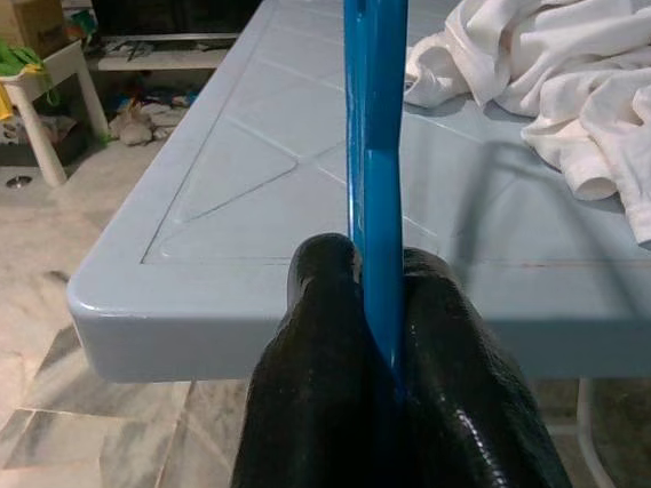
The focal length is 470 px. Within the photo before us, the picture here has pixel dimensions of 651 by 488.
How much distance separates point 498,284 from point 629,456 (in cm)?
94.7

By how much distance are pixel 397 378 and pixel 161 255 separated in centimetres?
17.2

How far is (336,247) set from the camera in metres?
0.086

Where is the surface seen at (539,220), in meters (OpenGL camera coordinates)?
(0.111, 0.012, -0.237)

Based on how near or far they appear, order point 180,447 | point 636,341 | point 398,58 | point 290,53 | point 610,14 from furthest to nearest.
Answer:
point 180,447 → point 290,53 → point 610,14 → point 636,341 → point 398,58

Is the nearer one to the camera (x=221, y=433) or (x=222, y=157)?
(x=222, y=157)

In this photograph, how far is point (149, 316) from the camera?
0.187 m

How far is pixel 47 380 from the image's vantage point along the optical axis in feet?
3.478

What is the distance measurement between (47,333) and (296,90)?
107.6 cm

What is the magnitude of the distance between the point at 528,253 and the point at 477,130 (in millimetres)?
142

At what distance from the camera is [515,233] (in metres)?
0.227

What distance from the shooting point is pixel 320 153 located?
300 mm

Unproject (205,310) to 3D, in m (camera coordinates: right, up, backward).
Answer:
(-0.048, -0.027, -0.187)

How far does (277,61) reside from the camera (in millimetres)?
482

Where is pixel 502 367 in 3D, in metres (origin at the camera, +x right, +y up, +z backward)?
(0.023, -0.016, -0.060)

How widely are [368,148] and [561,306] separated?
15.0 centimetres

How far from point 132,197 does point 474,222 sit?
0.184 metres

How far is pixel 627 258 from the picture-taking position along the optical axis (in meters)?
0.211

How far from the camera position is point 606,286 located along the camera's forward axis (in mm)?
197

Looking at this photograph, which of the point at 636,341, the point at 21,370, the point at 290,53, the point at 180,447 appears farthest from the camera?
the point at 21,370

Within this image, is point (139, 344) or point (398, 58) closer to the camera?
point (398, 58)

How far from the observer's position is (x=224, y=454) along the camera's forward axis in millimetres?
920
